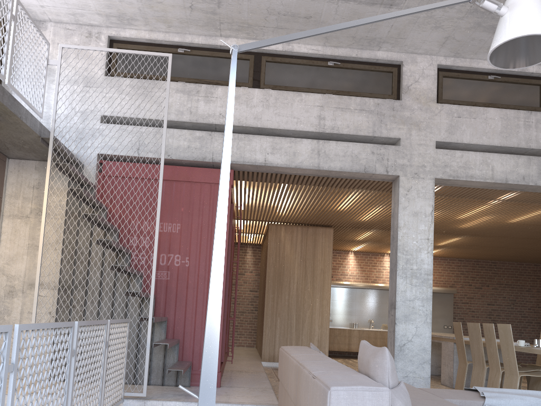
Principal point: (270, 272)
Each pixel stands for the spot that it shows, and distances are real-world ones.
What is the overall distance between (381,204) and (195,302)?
403 cm

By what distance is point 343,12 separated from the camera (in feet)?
19.9

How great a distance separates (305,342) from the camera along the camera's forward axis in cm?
1034

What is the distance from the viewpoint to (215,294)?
2622mm

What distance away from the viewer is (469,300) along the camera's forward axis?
1476 cm

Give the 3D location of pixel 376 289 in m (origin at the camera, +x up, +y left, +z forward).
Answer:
(-0.51, -3.24, 14.16)

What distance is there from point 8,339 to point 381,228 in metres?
9.14

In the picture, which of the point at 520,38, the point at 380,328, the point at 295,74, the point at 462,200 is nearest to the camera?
the point at 520,38

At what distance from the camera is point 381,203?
27.7ft

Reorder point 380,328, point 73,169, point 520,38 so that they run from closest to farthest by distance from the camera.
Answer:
point 520,38 → point 73,169 → point 380,328

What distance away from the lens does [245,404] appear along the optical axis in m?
5.32

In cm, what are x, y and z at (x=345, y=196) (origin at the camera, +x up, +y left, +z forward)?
(135, -132, 819)

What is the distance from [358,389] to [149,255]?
4.72 meters

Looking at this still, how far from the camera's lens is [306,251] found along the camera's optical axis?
34.5 feet

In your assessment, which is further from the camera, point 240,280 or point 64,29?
point 240,280

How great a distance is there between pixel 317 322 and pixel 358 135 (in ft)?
15.7

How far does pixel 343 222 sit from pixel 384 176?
11.5 feet

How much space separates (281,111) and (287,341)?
5.29 meters

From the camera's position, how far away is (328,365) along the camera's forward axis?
342 centimetres

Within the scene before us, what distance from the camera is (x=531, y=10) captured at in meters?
3.07

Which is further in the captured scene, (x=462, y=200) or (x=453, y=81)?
(x=462, y=200)

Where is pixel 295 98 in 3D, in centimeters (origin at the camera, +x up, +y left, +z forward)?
(253, -37, 674)
